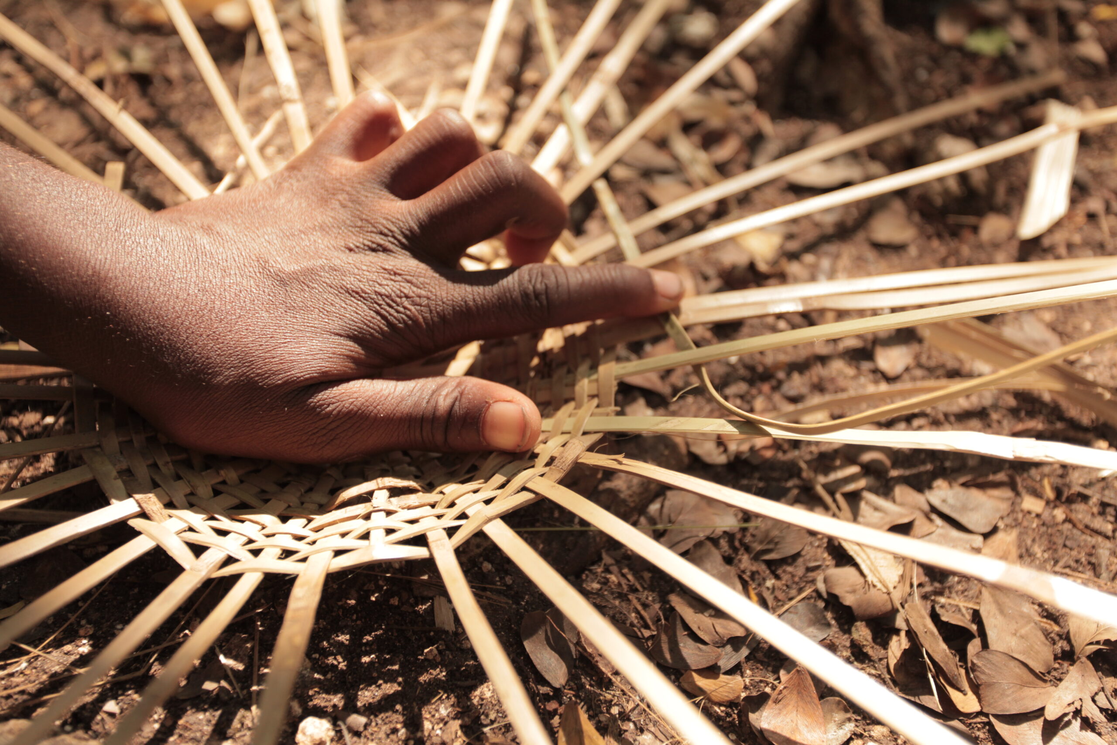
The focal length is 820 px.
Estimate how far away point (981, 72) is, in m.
0.319
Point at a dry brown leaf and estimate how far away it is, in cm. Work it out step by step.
Location: (934, 643)
Edges: (907, 602), (964, 690)
Size in pixels = sqrt((964 - 907)^2 + (690 - 602)^2) = 105 px
True size: about 2.6 cm
Distance from the camera = focal length * true size / size in pixels = 820 * 2.6 / 105 = 20.3 cm
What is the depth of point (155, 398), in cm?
20.5
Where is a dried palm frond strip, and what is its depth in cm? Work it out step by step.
Location: (826, 154)
Edges: (574, 252), (1060, 70)
Size in pixels = sqrt((1060 - 574)^2 + (252 - 70)^2) = 519 px
True size: about 17.2 cm
Distance from the camera = focal length * true size / size in pixels = 820 * 17.2 / 519 = 27.2 cm
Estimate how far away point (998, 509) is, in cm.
22.8
